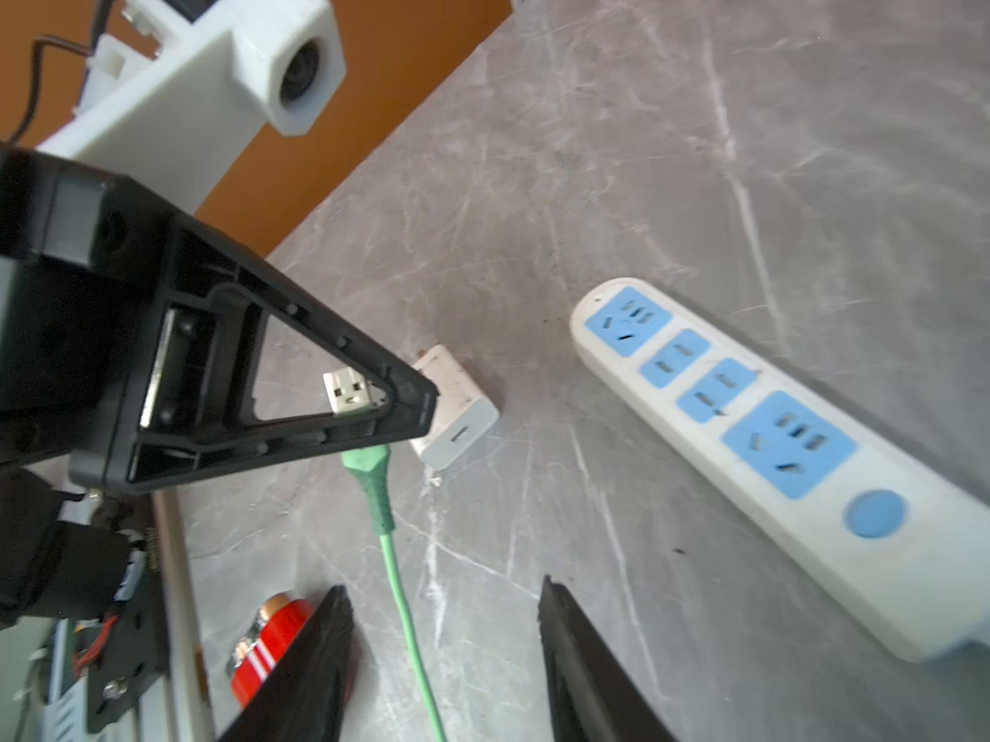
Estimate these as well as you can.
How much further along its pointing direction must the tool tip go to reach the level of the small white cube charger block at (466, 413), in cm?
roughly 15.3 cm
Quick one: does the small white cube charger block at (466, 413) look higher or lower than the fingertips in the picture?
higher
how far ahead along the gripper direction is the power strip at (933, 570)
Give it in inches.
roughly 1.4 in
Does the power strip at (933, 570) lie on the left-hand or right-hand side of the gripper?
right
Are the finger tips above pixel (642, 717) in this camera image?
yes
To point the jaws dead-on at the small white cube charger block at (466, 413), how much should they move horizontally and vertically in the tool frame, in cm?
right: 1.0 cm, then down: 4.9 cm
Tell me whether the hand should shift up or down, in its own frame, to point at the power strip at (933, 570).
down
